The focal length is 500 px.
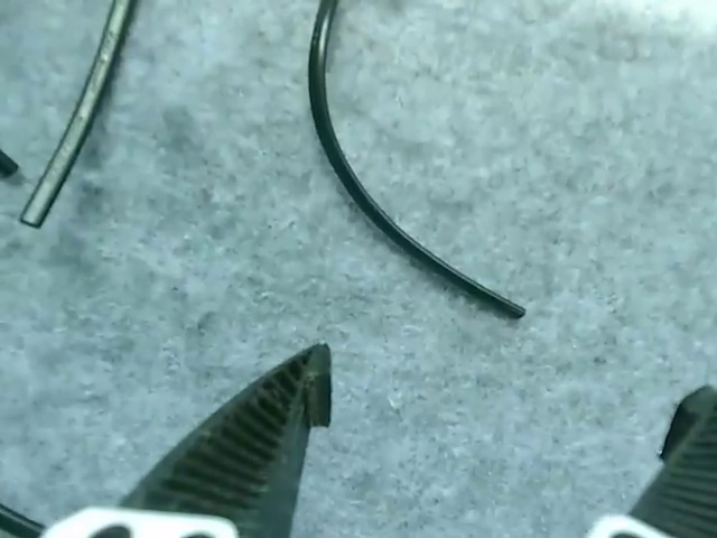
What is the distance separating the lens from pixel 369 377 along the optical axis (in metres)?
0.15

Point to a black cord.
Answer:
(370, 202)

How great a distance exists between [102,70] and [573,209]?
139 mm

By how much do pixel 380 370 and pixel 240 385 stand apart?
40 millimetres

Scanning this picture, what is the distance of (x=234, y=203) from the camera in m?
0.14

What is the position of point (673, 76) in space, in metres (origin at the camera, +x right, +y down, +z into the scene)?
(0.093, -0.059, 0.155)

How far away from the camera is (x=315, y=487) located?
144mm

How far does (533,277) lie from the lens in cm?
15.1

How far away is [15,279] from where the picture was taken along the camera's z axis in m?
0.14

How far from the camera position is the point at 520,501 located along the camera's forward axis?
0.15 metres

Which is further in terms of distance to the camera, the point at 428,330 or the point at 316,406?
the point at 428,330

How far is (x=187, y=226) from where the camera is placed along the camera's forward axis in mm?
141

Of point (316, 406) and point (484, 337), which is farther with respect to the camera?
point (484, 337)

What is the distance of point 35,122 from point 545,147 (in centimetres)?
14.4

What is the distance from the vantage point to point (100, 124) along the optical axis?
5.49 inches

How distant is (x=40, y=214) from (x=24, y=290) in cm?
2.1

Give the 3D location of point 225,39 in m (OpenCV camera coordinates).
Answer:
(-0.041, -0.064, 0.142)
